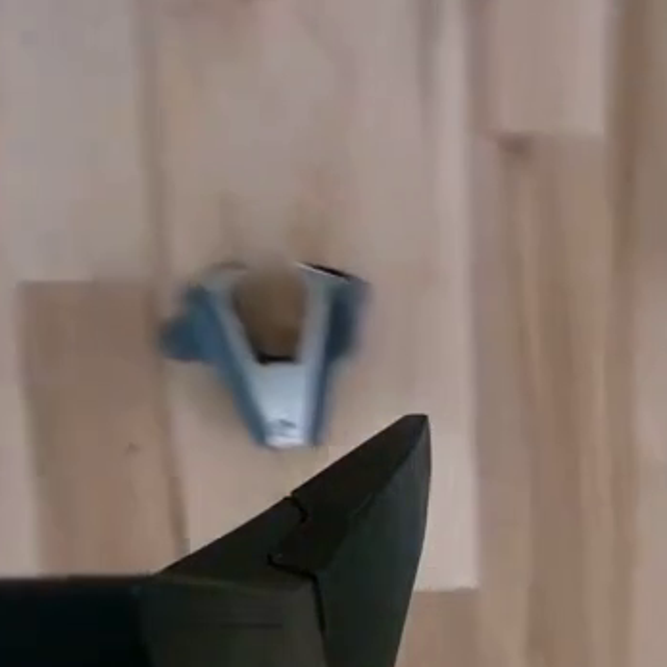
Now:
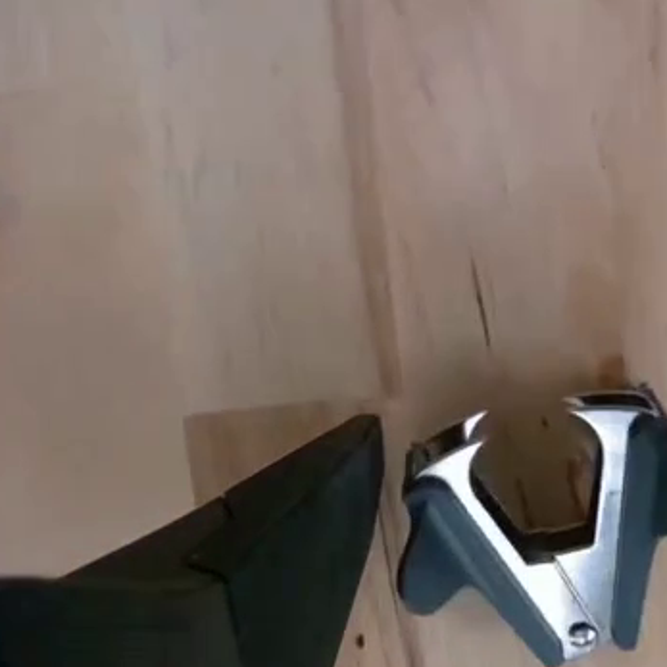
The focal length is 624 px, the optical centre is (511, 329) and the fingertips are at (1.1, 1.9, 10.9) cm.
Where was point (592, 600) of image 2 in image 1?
[295, 404]
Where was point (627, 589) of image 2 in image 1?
[319, 398]
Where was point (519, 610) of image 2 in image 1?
[243, 392]
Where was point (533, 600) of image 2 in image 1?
[253, 388]
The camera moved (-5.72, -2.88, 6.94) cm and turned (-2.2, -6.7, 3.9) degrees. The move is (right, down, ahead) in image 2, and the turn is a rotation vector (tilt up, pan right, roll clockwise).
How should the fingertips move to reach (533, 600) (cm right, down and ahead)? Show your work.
Match in image 1: (253, 388)
Lens distortion: small
Corrected for the turn = (253, 388) rotated by (2.2, 6.7, -3.9) degrees = (339, 376)
Parallax in y = 376 - 600 = -224 px
Pixels from centre = 376 - 329 = 47 px
Depth = (focal length * move down - pixels from centre * move ahead) / parallax = (624 * (-2.88) - 47 * 6.94) / (-224) = (-1797.12 - 326.18) / (-224) = -2123.3 / (-224) = 9.5 cm
Right of the camera = (x - centre x) * depth / focal length = (533 - 511) * 9.5 / 624 = 0.3 cm
Down from the camera = (y - centre y) * depth / focal length = (600 - 329) * 9.5 / 624 = 4.1 cm
From the fingertips = (right, down, depth) - fingertips = (0.3, 4.1, 9.5) - (1.1, 1.9, 10.9) = (-0.8, 2.2, -1.4) cm
Between the fingers? maybe
